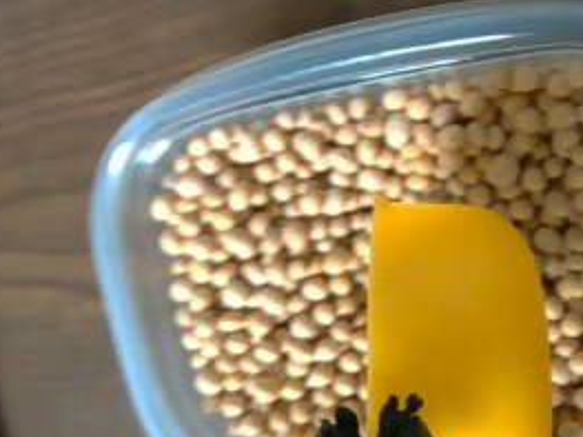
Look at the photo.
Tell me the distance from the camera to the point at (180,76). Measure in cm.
26.3 centimeters
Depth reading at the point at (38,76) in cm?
29.3 centimeters
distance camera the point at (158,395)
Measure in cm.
20.5 centimeters
